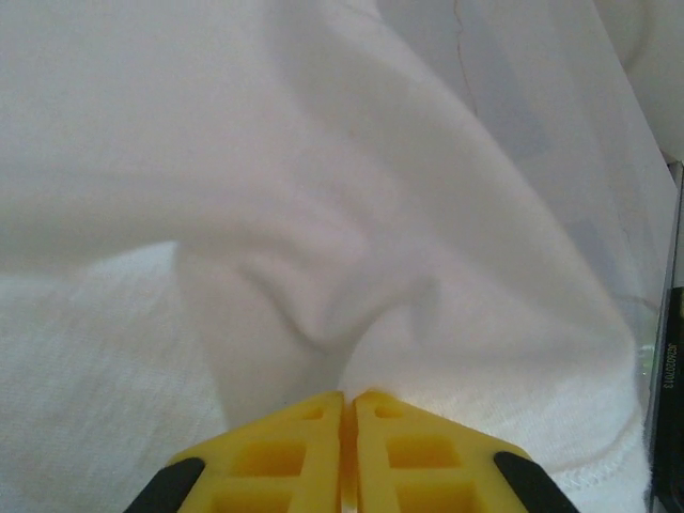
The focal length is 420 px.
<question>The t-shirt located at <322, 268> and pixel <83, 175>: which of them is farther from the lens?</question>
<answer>The t-shirt located at <322, 268> is deeper.</answer>
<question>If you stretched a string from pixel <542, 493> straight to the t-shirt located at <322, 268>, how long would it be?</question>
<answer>Just about 0.095 m.</answer>
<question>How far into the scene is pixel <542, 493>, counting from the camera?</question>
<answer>Around 0.055 m.</answer>
